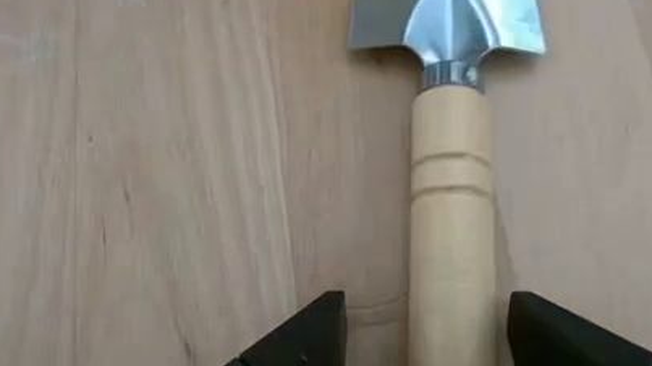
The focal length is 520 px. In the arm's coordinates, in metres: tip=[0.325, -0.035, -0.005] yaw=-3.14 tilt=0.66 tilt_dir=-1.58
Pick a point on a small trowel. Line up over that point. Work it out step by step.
Small trowel: at (448, 190)
Going straight down, the gripper lands at: (425, 311)
Gap right in the picture ≈ 0.005 m
Gap up in the picture ≈ 0.024 m
Picture right, in the arm's axes = (cos(yaw), sin(yaw)) = (cos(-3.14), sin(-3.14)) = (-1.000, -0.002)
Picture up, in the arm's axes = (-sin(yaw), cos(yaw)) = (0.002, -1.000)
Move = gap right × picture right + gap up × picture up = 0.005 × (-1.000, -0.002) + 0.024 × (0.002, -1.000) = (-0.005, -0.024) m
Target = tip + move = (0.325, -0.035) + (-0.005, -0.024) = (0.320, -0.059) m
Length of the move = √((-0.005)² + (-0.024)²) = 0.025 m
Lined up already (within 0.02 m)? 0.025 ≥ 0.02, so no
